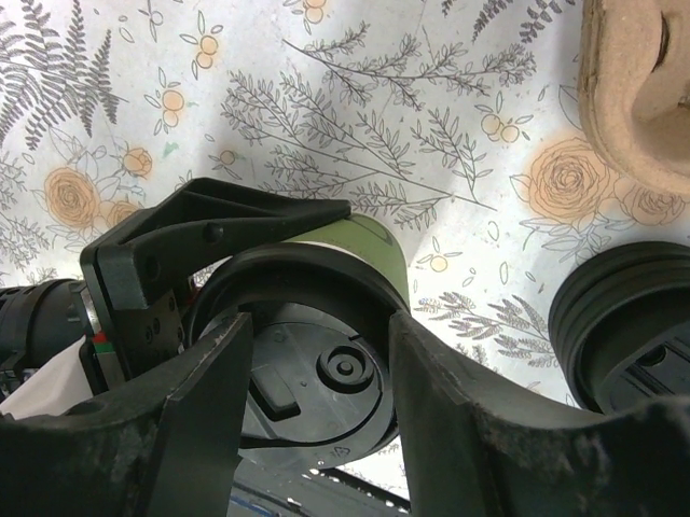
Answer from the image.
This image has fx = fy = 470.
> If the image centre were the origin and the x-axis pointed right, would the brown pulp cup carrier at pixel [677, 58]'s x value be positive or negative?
positive
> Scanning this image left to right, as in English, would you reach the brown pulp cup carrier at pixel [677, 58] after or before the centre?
after
